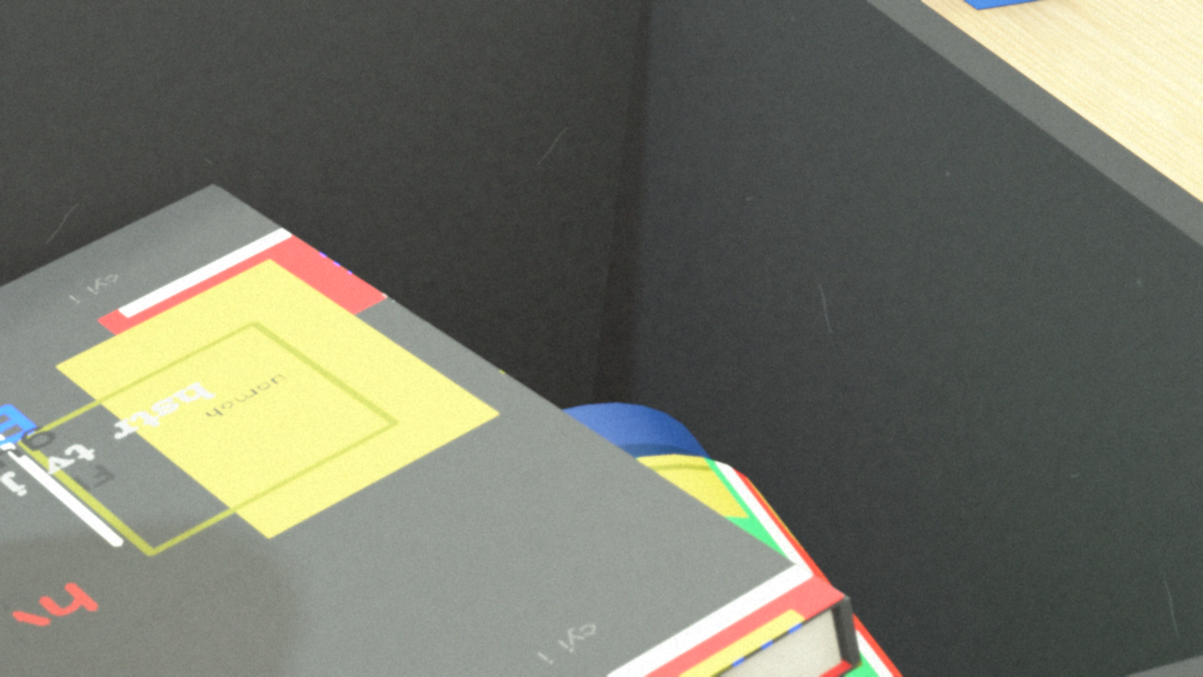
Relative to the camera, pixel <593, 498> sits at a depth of 52.7 centimetres.
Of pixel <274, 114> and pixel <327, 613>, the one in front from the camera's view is pixel <327, 613>.
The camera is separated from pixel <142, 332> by 60.2 centimetres.
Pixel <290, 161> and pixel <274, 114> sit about 1.2 centimetres from each other.
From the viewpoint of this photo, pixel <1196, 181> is 272.9 centimetres away.
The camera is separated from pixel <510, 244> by 72.4 centimetres.
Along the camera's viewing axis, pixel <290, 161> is 68.3 centimetres out.
